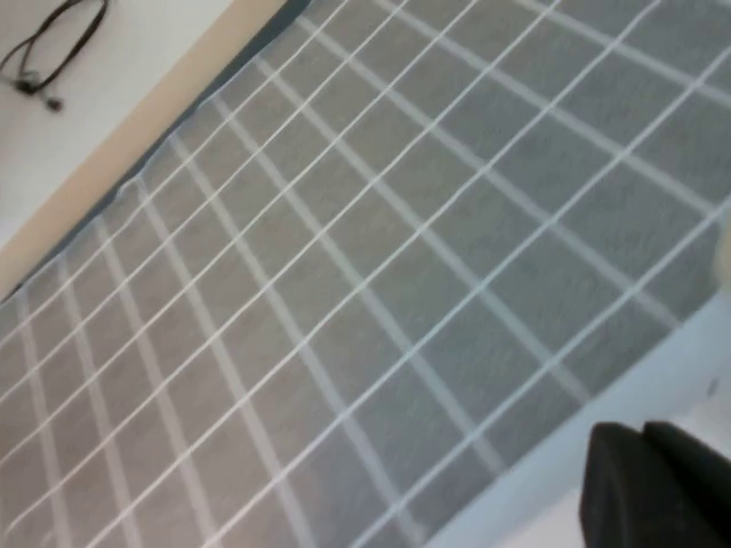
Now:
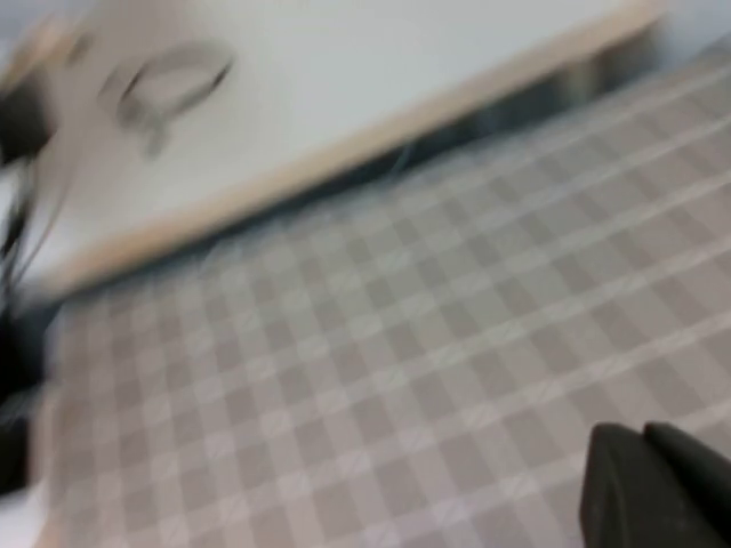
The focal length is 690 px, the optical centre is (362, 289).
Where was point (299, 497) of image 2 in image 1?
[250, 401]
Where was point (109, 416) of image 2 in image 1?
[44, 409]
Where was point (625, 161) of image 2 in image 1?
out of view
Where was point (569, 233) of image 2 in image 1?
[456, 22]
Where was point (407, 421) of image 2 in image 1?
[340, 278]
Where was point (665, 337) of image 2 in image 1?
[585, 70]
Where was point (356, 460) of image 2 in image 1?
[299, 339]
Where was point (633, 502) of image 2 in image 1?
on the gripper
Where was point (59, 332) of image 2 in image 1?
out of view
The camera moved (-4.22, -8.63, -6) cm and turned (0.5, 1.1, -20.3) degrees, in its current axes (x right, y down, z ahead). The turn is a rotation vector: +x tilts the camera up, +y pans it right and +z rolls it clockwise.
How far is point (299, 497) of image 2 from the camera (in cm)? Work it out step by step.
In image 1: (250, 401)
Lens distortion: small
Without the rotation = (250, 401) rotated by (-0.5, -1.1, 20.3) degrees = (203, 359)
Shift in y = 359 − 497 = -138 px
Pixels from centre = 359 − 289 = 70 px
Depth = (focal length × move down − pixels from centre × move ahead) / shift = (690 × (-8.63) − 70 × (-6)) / (-138) = (-5954.7 − (-420)) / (-138) = -5534.7 / (-138) = 40.1 cm
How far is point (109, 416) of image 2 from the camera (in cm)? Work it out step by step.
In image 1: (44, 409)
Lens distortion: small
Without the rotation = (44, 409) rotated by (-0.5, -1.1, 20.3) degrees = (4, 295)
Shift in y = 295 − 416 = -121 px
Pixels from centre = 295 − 289 = 6 px
Depth = (focal length × move down − pixels from centre × move ahead) / shift = (690 × (-8.63) − 6 × (-6)) / (-121) = (-5954.7 − (-36)) / (-121) = -5918.7 / (-121) = 48.9 cm
